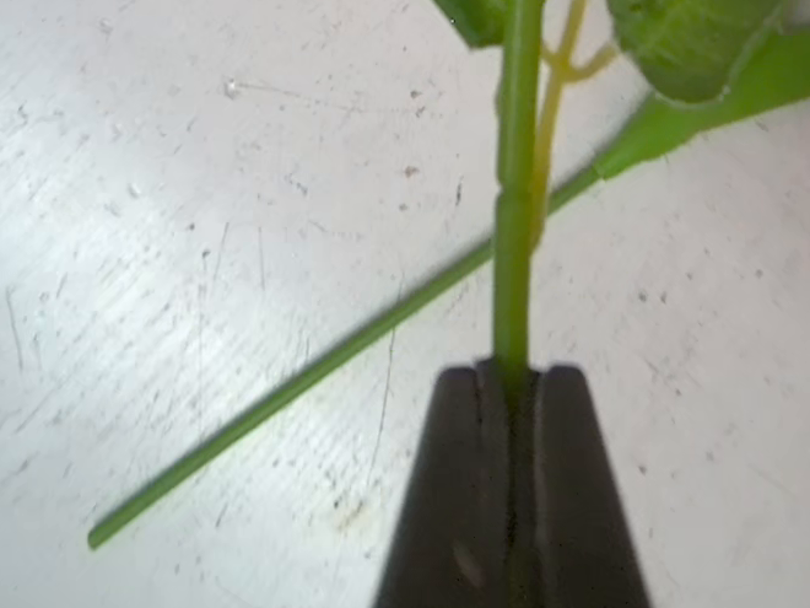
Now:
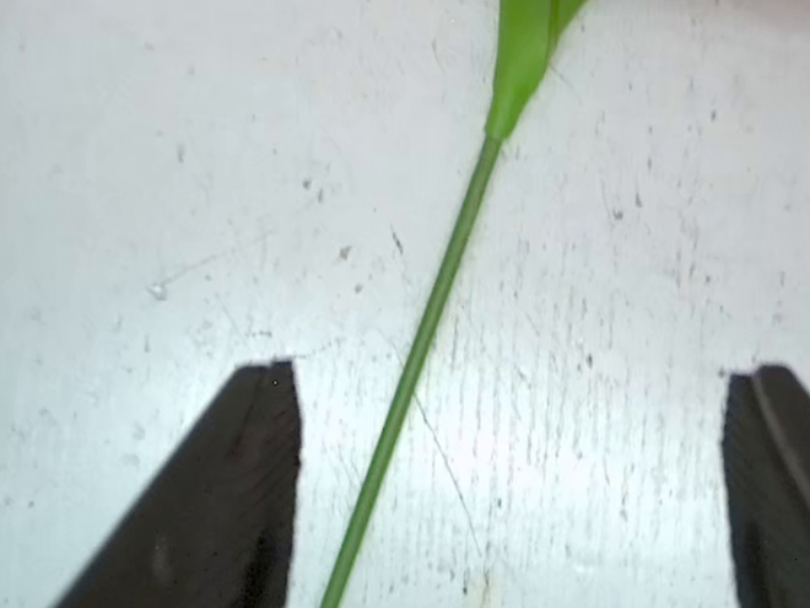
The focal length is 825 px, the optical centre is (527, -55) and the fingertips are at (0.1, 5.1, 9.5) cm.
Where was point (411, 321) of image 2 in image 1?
[431, 263]
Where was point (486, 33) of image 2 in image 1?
[633, 89]
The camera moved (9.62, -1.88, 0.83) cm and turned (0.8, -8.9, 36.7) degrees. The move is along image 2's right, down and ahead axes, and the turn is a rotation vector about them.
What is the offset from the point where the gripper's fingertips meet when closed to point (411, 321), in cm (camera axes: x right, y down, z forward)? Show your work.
Match in image 1: (431, 263)
Lens distortion: small
Without the rotation = (431, 263) rotated by (-0.8, 8.9, -36.7) degrees = (767, 234)
Disparity in x = 767 − 411 = 356 px
Pixels from centre = 767 − 527 = 240 px
Depth = (focal length × move right − pixels from centre × move ahead) / disparity = (825 × 9.62 − 240 × 0.83) / 356 = (7936.5 − 199.2) / 356 = 7737.3 / 356 = 21.7 cm
Right of the camera ≈ -3.0 cm
Down from the camera ≈ 9.2 cm
Offset = (right, down, depth) − fingertips = (-3.0, 9.2, 21.7) − (0.1, 5.1, 9.5) = (-3.1, 4.1, 12.2) cm
Between the fingers? no
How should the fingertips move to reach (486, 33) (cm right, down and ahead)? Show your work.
Match in image 1: (633, 89)
Lens distortion: small
Without the rotation = (633, 89) rotated by (-0.8, 8.9, -36.7) degrees = (831, -31)
Disparity in x = 831 − 486 = 345 px
Pixels from centre = 831 − 527 = 304 px
Depth = (focal length × move right − pixels from centre × move ahead) / disparity = (825 × 9.62 − 304 × 0.83) / 345 = (7936.5 − 252.32) / 345 = 7684.18 / 345 = 22.3 cm
Right of the camera ≈ -1.1 cm
Down from the camera ≈ 2.2 cm
Offset = (right, down, depth) − fingertips = (-1.1, 2.2, 22.3) − (0.1, 5.1, 9.5) = (-1.2, -2.9, 12.8) cm
Between the fingers? no
